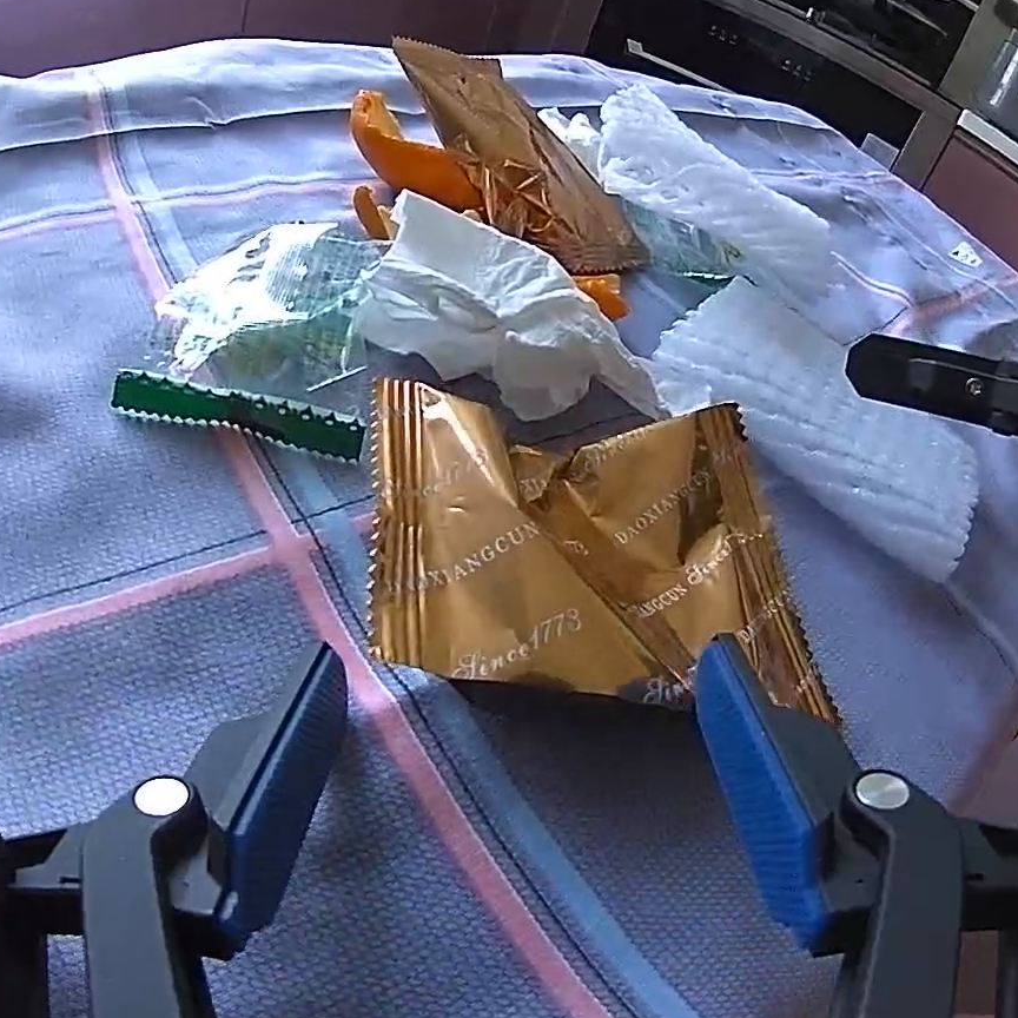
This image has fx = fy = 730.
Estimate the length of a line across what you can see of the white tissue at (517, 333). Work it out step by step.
True span ≈ 3.6 cm
Edge pixels: (496, 387), (549, 256)
Span in the image = sqrt((549 - 496)^2 + (387 - 256)^2) = 141 px
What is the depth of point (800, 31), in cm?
126.1
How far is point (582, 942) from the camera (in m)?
0.101
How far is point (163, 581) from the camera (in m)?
0.124
